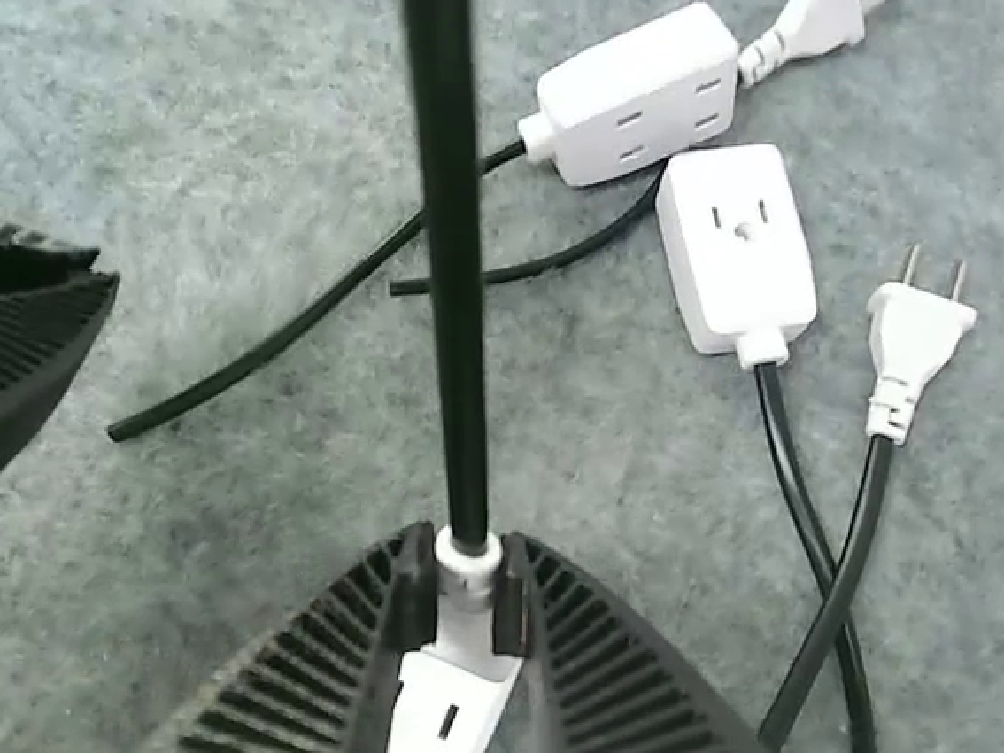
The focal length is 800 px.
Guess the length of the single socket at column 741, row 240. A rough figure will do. About 0.06m
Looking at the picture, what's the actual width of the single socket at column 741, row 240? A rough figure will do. About 0.03m
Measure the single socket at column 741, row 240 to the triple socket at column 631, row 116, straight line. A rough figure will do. About 0.04m
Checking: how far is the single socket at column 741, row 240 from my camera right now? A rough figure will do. About 0.20m
